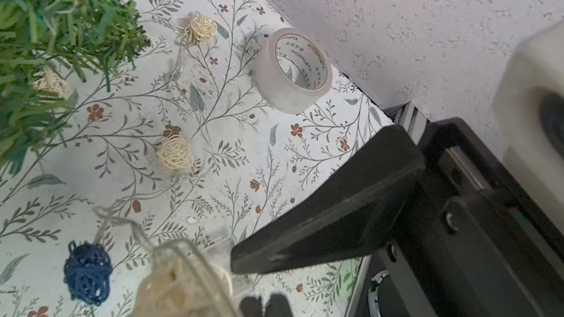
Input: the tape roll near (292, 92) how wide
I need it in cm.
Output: ~9.0 cm
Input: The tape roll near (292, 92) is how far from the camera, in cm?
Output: ~44.9 cm
